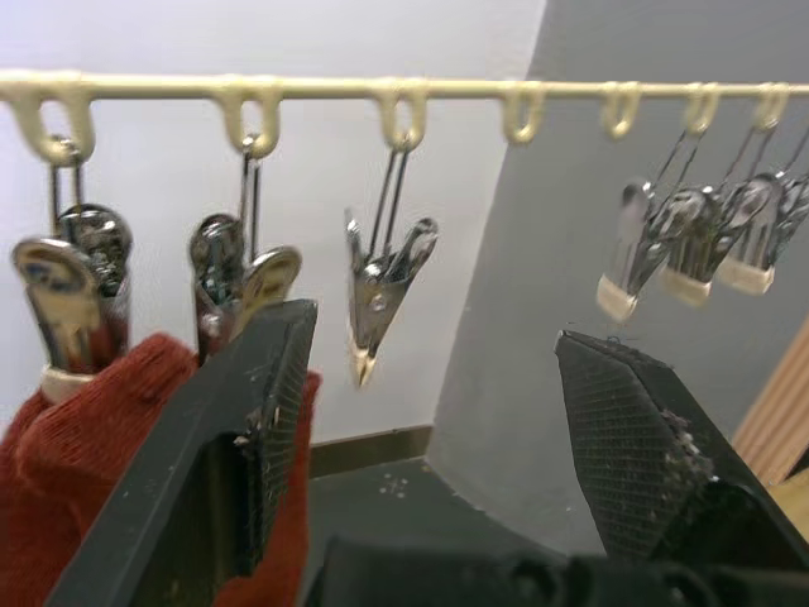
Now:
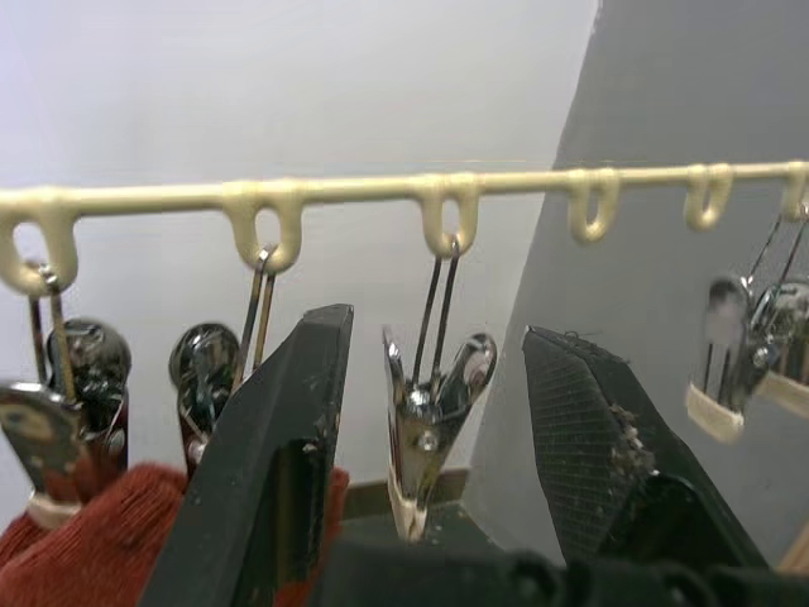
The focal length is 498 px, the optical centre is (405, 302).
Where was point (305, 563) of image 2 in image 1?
on the gripper
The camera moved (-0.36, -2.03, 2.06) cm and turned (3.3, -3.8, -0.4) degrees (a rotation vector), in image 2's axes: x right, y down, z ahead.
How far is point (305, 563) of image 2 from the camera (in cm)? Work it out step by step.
In image 1: it moves with the camera, so can't triangulate
Depth by eye: about 7.0 cm
